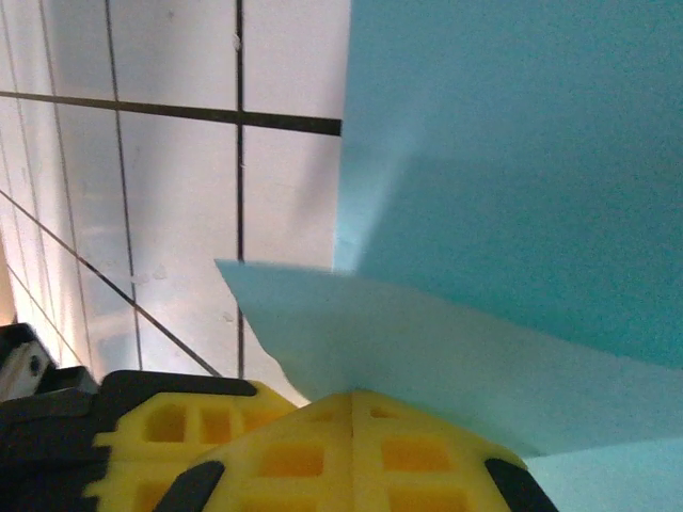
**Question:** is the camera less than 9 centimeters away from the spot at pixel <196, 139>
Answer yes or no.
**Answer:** No

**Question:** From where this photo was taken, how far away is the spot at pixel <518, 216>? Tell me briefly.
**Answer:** The spot at pixel <518, 216> sits about 7.5 centimeters away.

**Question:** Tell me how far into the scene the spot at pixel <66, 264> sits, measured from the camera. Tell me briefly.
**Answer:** 31.0 centimeters.

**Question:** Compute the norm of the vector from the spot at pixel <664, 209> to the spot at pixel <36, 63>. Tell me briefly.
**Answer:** 34.0 centimeters

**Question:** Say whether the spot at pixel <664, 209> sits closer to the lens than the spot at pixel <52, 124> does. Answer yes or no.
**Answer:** Yes

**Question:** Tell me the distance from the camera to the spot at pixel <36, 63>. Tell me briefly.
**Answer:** 26.7 centimeters from the camera.

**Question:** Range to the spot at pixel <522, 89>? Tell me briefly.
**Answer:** 7.1 centimeters from the camera.

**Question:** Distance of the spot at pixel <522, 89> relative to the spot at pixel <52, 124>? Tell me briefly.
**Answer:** I'd say 29.8 centimeters.

